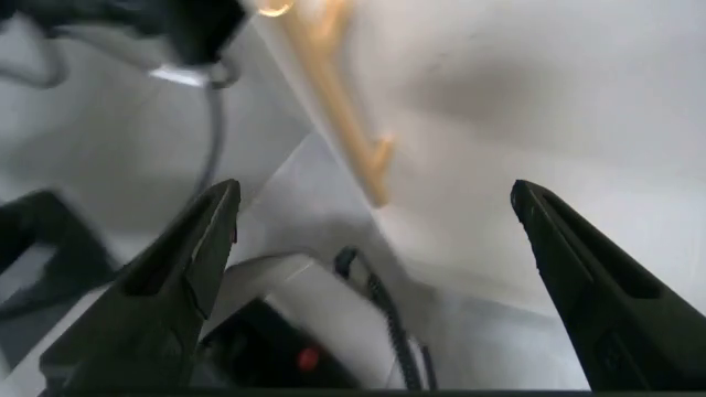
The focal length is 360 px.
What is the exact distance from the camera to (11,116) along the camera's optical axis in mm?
497

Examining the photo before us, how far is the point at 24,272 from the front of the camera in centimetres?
46.4

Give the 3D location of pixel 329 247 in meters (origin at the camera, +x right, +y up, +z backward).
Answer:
(-0.060, -0.122, -0.912)

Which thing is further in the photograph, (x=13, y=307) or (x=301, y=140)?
(x=301, y=140)

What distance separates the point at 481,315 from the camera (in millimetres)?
719

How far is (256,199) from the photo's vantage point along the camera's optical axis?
3.348ft

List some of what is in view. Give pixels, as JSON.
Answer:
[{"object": "handle", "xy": [335, 99]}]

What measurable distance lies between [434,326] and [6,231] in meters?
0.720

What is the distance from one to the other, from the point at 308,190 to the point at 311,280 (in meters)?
0.370

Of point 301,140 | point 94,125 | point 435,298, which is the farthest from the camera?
point 301,140

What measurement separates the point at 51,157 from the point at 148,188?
0.604 ft

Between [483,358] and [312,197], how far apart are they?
1.798 feet

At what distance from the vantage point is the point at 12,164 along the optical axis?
534mm

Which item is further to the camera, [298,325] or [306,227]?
[306,227]

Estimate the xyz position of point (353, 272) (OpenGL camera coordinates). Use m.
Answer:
(0.001, -0.143, -0.699)

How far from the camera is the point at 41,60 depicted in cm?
48.1

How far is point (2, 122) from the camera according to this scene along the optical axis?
49.6cm

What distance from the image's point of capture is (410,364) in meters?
0.572
